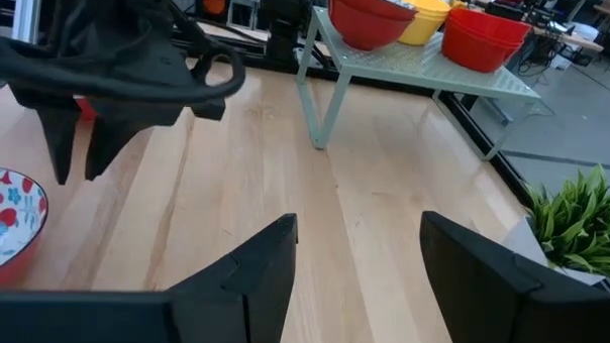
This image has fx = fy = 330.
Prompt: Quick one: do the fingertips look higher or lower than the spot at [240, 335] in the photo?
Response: higher

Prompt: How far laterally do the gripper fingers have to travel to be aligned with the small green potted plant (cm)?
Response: right: 21.7cm

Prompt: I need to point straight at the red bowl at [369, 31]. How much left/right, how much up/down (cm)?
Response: right: 4.4cm / up: 7.4cm

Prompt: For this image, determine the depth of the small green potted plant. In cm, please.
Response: roughly 28.7cm

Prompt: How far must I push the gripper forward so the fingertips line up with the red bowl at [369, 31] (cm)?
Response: roughly 34.3cm

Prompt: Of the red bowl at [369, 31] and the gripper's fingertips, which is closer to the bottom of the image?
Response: the gripper's fingertips

